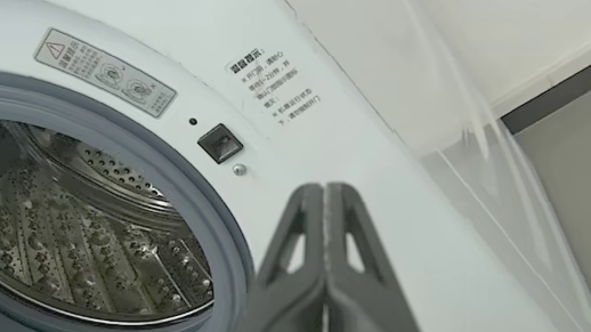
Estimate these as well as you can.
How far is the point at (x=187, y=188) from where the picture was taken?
0.388 m.
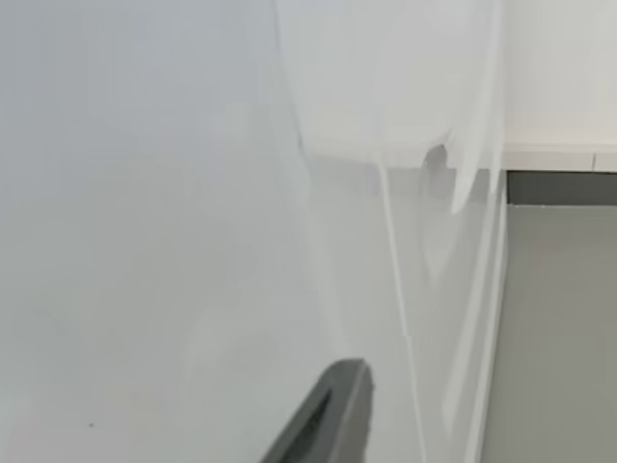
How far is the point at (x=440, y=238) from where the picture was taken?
0.324 m.
